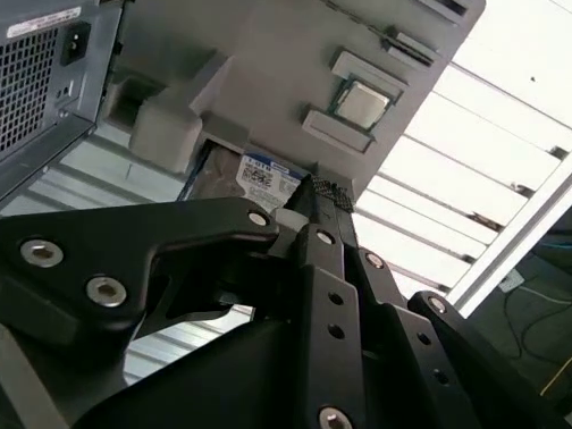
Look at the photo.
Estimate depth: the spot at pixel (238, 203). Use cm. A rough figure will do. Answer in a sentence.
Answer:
Relative to the camera, the spot at pixel (238, 203) sits at a depth of 12 centimetres.
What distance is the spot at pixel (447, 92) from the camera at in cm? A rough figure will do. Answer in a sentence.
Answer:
The z-distance from the camera to the spot at pixel (447, 92) is 35 centimetres.
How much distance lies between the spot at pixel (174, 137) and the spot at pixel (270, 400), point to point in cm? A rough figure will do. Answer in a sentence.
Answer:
The vector from the spot at pixel (174, 137) to the spot at pixel (270, 400) has a length of 17 centimetres.
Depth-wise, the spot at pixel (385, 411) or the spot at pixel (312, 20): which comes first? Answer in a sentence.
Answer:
Comparing the spot at pixel (385, 411) and the spot at pixel (312, 20), the smaller distance from the camera belongs to the spot at pixel (385, 411).
